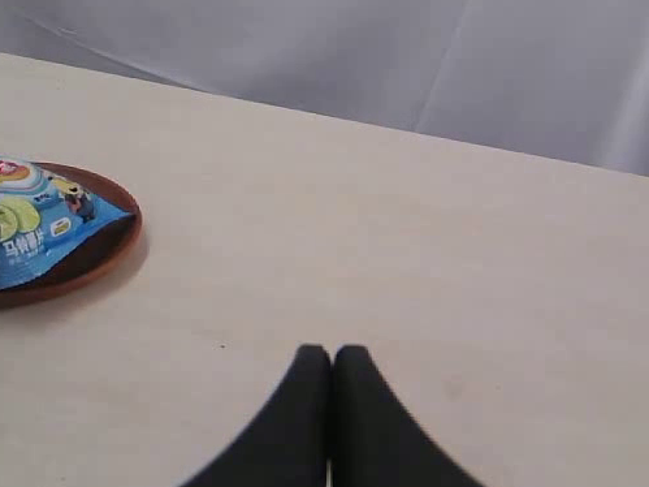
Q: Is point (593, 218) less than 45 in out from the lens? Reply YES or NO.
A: YES
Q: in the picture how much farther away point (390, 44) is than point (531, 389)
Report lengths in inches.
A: 17.9
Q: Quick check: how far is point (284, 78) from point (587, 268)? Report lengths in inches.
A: 21.7
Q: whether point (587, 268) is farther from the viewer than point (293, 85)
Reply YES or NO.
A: NO
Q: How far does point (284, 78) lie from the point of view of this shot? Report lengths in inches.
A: 36.6
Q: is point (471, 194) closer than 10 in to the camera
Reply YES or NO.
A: NO
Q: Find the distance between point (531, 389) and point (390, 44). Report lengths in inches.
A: 22.7
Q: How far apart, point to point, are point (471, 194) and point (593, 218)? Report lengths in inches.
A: 4.5
